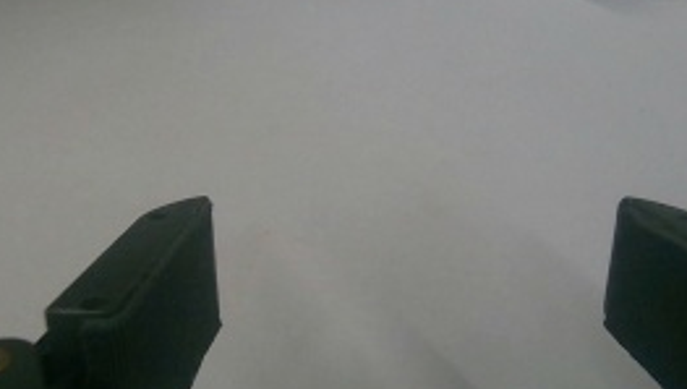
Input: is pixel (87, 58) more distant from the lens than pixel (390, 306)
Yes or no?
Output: yes
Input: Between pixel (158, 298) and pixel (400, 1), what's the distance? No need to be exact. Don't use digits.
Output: twenty centimetres
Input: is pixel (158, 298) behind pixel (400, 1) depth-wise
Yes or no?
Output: no
